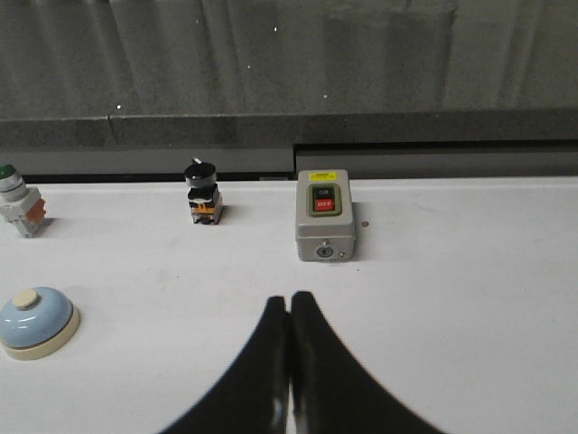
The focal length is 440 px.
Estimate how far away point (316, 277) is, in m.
0.44
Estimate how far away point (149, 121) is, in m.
0.54
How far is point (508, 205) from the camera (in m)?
0.52
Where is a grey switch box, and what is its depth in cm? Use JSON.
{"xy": [323, 217], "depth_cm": 43.6}
